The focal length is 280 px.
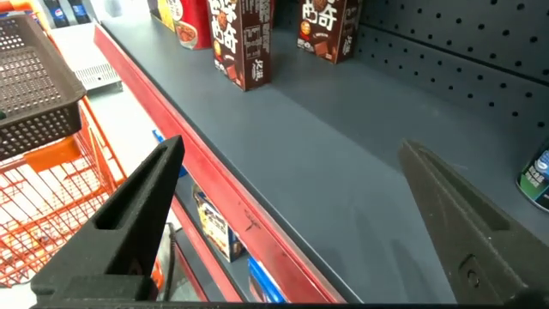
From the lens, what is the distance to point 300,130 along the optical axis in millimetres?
327

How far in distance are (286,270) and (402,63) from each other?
32.7 cm

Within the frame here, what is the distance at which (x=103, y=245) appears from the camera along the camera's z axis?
71 mm

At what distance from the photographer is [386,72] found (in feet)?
1.39

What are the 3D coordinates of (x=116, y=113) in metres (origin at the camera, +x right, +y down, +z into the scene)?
(-0.962, -0.236, 1.725)

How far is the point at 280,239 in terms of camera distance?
23.6cm

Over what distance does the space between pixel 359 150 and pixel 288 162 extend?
7.9 cm

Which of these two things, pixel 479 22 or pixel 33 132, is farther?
pixel 33 132

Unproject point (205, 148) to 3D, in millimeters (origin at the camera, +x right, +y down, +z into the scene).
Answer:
(-74, -4, 307)

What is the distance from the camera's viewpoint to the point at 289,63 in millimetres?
441

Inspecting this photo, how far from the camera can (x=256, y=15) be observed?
326 millimetres

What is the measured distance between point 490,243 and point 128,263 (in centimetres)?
9.4

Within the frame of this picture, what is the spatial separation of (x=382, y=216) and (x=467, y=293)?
6.75 inches

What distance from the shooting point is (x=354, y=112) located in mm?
351

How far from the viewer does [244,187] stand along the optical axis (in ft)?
0.92

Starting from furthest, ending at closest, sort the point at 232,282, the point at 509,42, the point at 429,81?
1. the point at 232,282
2. the point at 429,81
3. the point at 509,42

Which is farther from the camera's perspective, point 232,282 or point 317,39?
point 232,282

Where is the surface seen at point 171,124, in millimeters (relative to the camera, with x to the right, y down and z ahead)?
(-129, -36, 356)

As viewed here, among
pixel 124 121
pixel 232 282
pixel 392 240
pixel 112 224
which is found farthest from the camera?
pixel 124 121

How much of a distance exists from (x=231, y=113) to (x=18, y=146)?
394 millimetres

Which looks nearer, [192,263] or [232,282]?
[232,282]

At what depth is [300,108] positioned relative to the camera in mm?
357

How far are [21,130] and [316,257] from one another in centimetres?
50.9
